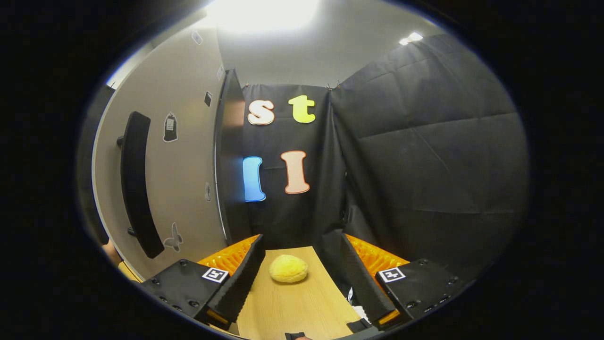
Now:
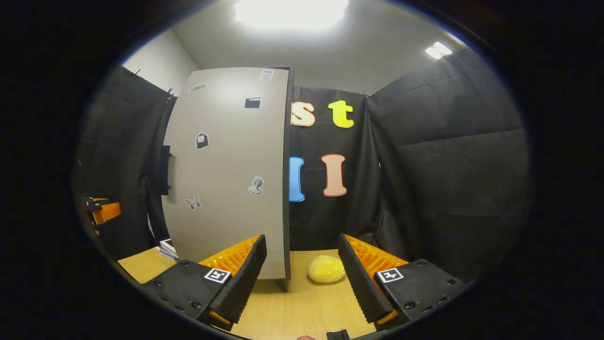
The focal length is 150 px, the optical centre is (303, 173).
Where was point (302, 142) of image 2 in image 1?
[261, 141]
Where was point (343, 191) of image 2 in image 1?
[306, 187]
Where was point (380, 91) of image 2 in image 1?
[343, 83]
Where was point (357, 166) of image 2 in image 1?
[321, 162]
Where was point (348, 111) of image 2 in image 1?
[309, 106]
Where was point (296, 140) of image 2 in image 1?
[254, 139]
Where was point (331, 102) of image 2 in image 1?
[292, 97]
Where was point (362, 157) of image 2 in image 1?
[325, 153]
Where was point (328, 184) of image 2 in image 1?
[289, 181]
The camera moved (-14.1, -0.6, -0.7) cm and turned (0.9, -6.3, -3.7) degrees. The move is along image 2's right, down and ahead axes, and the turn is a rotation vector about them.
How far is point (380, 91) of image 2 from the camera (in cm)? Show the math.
Same point in image 1: (343, 83)
Lens distortion: too large to triangulate
Depth ≈ 83.8 cm
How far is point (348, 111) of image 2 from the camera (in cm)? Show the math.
Same point in image 1: (309, 106)
Lens distortion: too large to triangulate
Depth ≈ 98.3 cm
